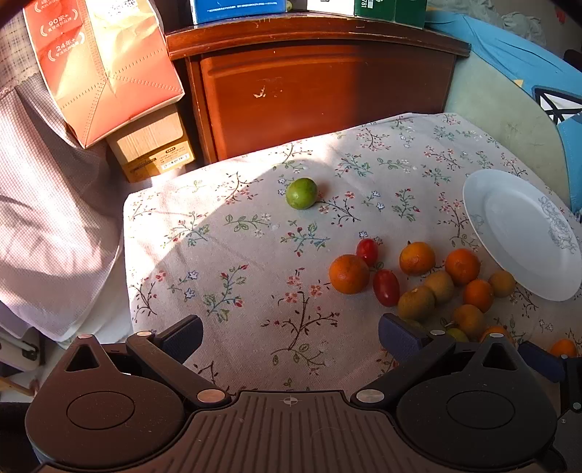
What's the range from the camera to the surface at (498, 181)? About 284 millimetres.
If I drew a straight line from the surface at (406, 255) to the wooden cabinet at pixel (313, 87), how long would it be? About 245 millimetres.
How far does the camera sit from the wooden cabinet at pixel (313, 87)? About 306 millimetres.
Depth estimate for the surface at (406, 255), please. About 209 millimetres.
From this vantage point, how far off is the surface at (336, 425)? About 50 millimetres.
